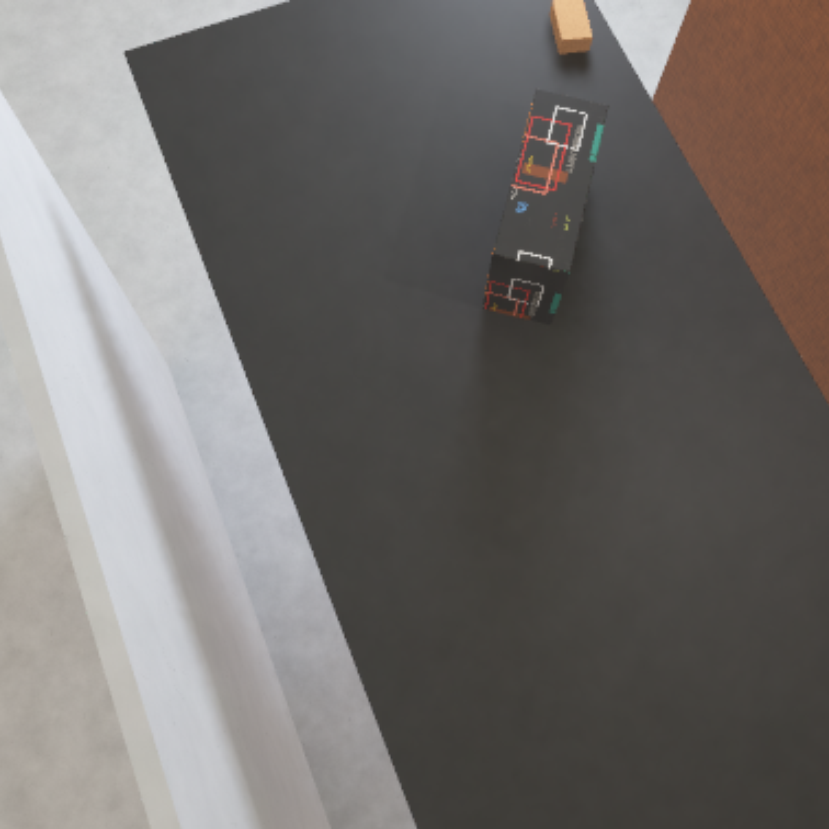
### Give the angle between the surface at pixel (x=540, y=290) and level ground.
90°

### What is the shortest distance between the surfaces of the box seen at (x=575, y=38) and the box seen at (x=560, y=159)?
15.5cm

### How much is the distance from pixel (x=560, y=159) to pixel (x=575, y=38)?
26.0cm

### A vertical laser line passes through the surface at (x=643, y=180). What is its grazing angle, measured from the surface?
90°

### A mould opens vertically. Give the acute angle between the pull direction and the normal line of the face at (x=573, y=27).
2°

